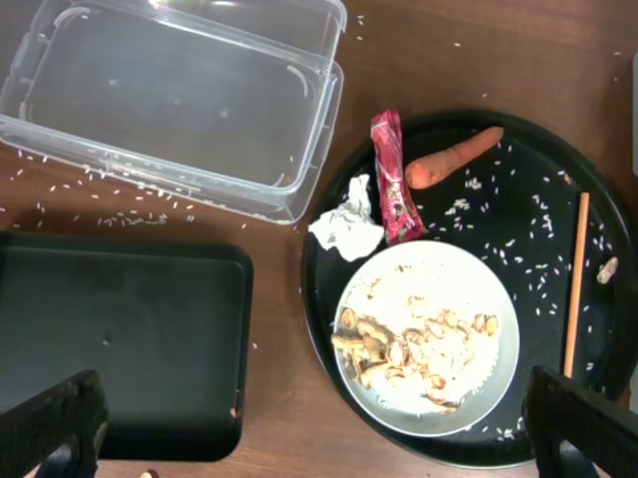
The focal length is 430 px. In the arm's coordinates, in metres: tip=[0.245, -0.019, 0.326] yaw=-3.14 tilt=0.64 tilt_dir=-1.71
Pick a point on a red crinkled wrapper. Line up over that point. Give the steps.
Red crinkled wrapper: at (402, 219)
Spot straight below the gripper: (281, 332)
Offset right in the image ≈ 0.117 m
Offset up in the image ≈ 0.114 m
Image right, in the arm's axes = (cos(yaw), sin(yaw)) = (cos(-3.14), sin(-3.14)) = (-1.000, -0.002)
Image up, in the arm's axes = (-sin(yaw), cos(yaw)) = (0.002, -1.000)
Move = offset right * image right + offset up * image up = 0.117 * (-1.000, -0.002) + 0.114 * (0.002, -1.000) = (-0.117, -0.114) m
New position = tip + move = (0.245, -0.019) + (-0.117, -0.114) = (0.128, -0.133) m
Length of the move = sqrt((-0.117)^2 + (-0.114)^2) = 0.163 m
Lined up already (within 0.02 m)? 0.163 >= 0.02, so no
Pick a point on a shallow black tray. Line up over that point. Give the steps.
Shallow black tray: at (53, 306)
Spot straight below the gripper: (281, 332)
Offset right in the image ≈ -0.216 m
Offset up in the image ≈ 0.023 m
Image right, in the arm's axes = (cos(yaw), sin(yaw)) = (cos(-3.14), sin(-3.14)) = (-1.000, -0.002)
Image up, in the arm's axes = (-sin(yaw), cos(yaw)) = (0.002, -1.000)
Move = offset right * image right + offset up * image up = -0.216 * (-1.000, -0.002) + 0.023 * (0.002, -1.000) = (0.216, -0.023) m
New position = tip + move = (0.245, -0.019) + (0.216, -0.023) = (0.461, -0.042) m
Length of the move = sqrt(0.216^2 + (-0.023)^2) = 0.217 m
Lined up already (within 0.02 m)? 0.217 >= 0.02, so no
